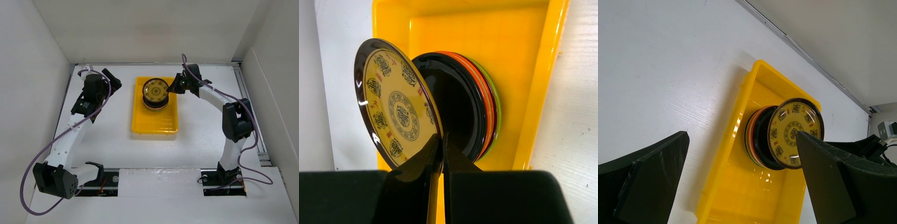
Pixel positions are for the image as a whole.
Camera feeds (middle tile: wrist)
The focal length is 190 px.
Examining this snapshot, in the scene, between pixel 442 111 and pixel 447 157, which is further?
pixel 442 111

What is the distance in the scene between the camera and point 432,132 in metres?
0.157

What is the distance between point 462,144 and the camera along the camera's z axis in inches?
7.86

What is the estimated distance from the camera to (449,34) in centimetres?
25.3

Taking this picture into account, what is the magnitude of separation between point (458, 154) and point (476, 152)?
4.00 inches

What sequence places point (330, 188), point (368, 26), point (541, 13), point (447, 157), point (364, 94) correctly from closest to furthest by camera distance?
point (330, 188)
point (447, 157)
point (541, 13)
point (364, 94)
point (368, 26)

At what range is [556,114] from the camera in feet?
0.619

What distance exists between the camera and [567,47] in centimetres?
17.3

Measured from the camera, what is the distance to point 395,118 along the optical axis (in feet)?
0.672

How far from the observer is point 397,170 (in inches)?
2.98

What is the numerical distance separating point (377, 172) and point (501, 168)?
0.742ft

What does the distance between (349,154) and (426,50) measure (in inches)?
18.39

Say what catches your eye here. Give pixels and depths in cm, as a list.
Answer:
- lime green plate (498, 112): 19.6 cm
- orange plate (488, 103): 18.3 cm
- black plate (458, 107): 19.5 cm

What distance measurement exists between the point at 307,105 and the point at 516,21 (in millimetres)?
705

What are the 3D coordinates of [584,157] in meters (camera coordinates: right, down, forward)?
(0.133, 0.043, 0.179)

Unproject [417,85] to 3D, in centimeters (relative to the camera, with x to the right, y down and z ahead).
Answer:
(-2.7, -2.3, 15.4)

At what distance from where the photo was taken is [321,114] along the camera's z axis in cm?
66.1

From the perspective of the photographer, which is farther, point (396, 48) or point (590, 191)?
point (590, 191)
